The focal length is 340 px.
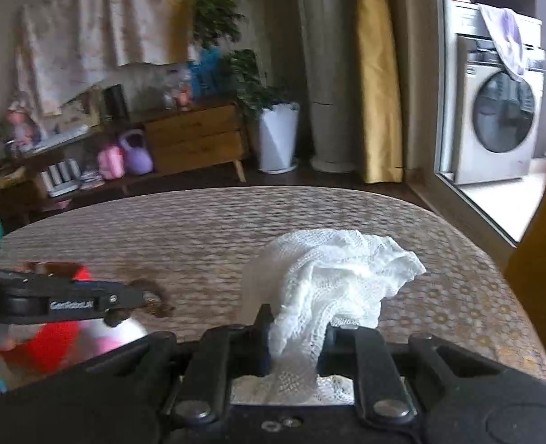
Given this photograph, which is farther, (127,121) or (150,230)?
(127,121)

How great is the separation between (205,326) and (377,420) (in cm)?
41.1

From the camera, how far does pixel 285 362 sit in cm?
10.6

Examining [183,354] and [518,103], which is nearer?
[183,354]

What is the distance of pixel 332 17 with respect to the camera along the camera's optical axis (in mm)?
1401

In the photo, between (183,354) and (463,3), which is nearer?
(183,354)

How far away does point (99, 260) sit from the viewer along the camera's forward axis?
60.3cm

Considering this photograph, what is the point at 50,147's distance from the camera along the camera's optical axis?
1734 mm

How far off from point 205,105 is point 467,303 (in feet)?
5.39

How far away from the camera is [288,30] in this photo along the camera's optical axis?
1636 mm

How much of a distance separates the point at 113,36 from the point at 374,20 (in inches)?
54.69

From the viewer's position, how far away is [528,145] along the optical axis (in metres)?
1.53

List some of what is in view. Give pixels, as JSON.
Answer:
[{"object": "scrunchie", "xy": [155, 294]}, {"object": "white lace cloth", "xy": [332, 278]}]

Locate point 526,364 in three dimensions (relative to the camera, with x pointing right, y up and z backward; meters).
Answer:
(0.295, -0.165, -0.286)

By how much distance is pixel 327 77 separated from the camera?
158.6 centimetres

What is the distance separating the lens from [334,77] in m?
1.57

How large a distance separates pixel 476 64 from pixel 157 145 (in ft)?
5.57

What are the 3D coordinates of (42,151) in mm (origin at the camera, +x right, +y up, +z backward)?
(-1455, 453, -1729)
